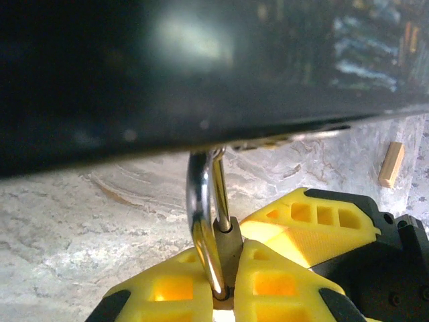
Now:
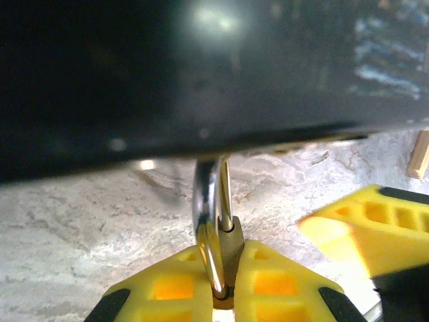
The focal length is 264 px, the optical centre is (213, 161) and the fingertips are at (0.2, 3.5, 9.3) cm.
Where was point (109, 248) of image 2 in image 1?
[75, 266]
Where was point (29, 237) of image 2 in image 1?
out of view
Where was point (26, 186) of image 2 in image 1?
out of view
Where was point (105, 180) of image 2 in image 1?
[71, 200]
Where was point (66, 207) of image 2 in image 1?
[30, 228]
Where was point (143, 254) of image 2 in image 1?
[111, 271]
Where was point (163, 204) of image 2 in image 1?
[132, 221]
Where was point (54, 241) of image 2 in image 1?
[17, 262]
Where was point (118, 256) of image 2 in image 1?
[85, 274]
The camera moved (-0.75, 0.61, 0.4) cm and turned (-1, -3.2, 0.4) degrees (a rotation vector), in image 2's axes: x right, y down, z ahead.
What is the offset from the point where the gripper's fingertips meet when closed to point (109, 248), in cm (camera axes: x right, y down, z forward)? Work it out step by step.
In image 1: (75, 266)
Lens distortion: small
Without the rotation = (75, 266) rotated by (1, 3.2, -0.4) degrees = (95, 259)
Disparity in x = 95 - 109 = -14 px
Pixels from centre = 95 - 213 = -118 px
Depth = (focal length × move right - pixels from centre × move ahead) / disparity = (264 × (-0.75) - (-118) × 0.4) / (-14) = (-198 - (-47.2)) / (-14) = -150.8 / (-14) = 10.8 cm
Right of the camera = (x - centre x) × depth / focal length = (109 - 213) × 10.8 / 264 = -4.3 cm
Down from the camera = (y - centre y) × depth / focal length = (248 - 161) × 10.8 / 264 = 3.6 cm
Offset = (right, down, depth) - fingertips = (-4.3, 3.6, 10.8) - (0.2, 3.5, 9.3) = (-4.5, 0.1, 1.5) cm
Between the fingers? maybe
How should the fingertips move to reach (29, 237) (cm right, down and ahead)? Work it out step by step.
In image 1: out of view, so can't triangulate
Depth by eye ≈ 8.5 cm
Right of the camera = (x - centre x) × depth / focal length = (29 - 213) × 8.5 / 264 = -5.9 cm
Down from the camera = (y - centre y) × depth / focal length = (237 - 161) × 8.5 / 264 = 2.4 cm
Offset = (right, down, depth) - fingertips = (-5.9, 2.4, 8.5) - (0.2, 3.5, 9.3) = (-6.1, -1.1, -0.8) cm
Between the fingers? no
